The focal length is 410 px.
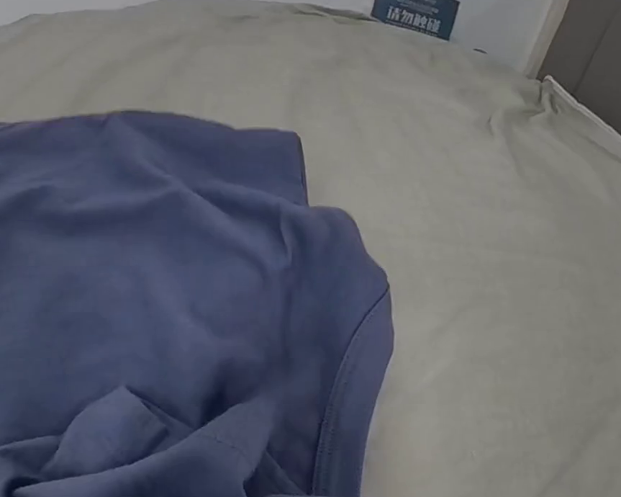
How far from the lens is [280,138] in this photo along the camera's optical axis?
0.23 m

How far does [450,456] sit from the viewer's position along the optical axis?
0.14m

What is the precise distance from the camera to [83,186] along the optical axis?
0.18 m

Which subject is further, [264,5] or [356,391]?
[264,5]

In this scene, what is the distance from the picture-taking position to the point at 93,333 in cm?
13.6

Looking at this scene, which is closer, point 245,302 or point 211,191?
point 245,302

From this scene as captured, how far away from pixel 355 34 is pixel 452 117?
0.30m

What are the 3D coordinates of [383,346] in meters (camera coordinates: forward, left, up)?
(0.151, -0.028, -0.036)

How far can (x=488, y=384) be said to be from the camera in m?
0.17

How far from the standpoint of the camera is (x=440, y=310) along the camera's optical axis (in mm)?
198

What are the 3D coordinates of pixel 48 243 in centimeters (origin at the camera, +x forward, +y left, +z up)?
(15.8, 11.4, 0.8)

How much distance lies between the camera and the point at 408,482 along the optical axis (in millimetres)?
133

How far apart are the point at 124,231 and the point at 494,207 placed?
243mm

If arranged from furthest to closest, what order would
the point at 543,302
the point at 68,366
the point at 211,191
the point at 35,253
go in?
the point at 543,302 → the point at 211,191 → the point at 35,253 → the point at 68,366

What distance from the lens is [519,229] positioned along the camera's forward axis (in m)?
0.27

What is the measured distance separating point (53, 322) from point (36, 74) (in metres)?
0.35

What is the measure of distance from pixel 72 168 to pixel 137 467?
0.16 meters

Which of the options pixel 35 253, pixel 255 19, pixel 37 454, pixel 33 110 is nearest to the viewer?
pixel 37 454

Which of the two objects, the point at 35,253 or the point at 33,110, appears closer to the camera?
the point at 35,253

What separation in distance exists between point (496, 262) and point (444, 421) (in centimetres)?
11.8

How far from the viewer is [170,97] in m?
0.31

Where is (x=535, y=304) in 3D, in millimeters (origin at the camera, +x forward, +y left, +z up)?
(219, -133, -25)

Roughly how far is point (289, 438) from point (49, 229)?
0.14m
